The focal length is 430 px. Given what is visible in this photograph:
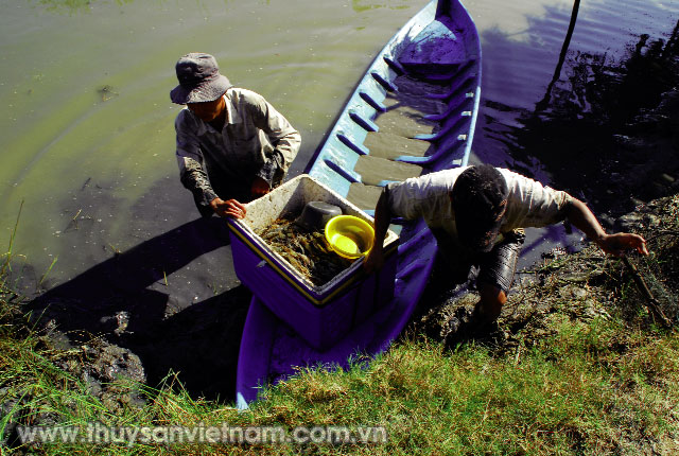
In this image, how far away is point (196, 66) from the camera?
3.22 meters

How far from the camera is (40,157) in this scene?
6020 millimetres

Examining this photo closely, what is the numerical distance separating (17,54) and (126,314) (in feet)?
19.9

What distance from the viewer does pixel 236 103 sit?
3.73 meters

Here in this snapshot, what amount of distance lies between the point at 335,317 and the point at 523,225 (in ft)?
5.03

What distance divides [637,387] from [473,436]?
47.0 inches

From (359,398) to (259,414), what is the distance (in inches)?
25.2

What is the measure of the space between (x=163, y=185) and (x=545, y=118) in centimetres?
623

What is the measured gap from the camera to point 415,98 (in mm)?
6859

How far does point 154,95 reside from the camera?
281 inches

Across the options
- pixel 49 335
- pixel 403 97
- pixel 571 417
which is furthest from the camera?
pixel 403 97

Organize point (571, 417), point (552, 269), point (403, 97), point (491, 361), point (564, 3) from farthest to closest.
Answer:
1. point (564, 3)
2. point (403, 97)
3. point (552, 269)
4. point (491, 361)
5. point (571, 417)

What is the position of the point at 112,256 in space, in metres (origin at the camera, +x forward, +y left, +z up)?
(4.97, 2.59, -0.32)

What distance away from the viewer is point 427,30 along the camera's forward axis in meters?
7.81

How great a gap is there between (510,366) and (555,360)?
41 centimetres

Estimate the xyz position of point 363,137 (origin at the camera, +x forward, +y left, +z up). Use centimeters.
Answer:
(600, -33, 125)

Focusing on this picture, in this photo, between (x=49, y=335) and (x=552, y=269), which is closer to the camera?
(x=49, y=335)

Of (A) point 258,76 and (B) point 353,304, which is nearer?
(B) point 353,304

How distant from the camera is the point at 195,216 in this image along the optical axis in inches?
215

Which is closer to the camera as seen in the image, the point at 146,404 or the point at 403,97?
the point at 146,404

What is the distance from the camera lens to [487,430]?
262 centimetres

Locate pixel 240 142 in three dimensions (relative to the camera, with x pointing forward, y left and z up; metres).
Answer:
(3.95, 0.90, 0.78)

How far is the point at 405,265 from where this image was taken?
4.21m
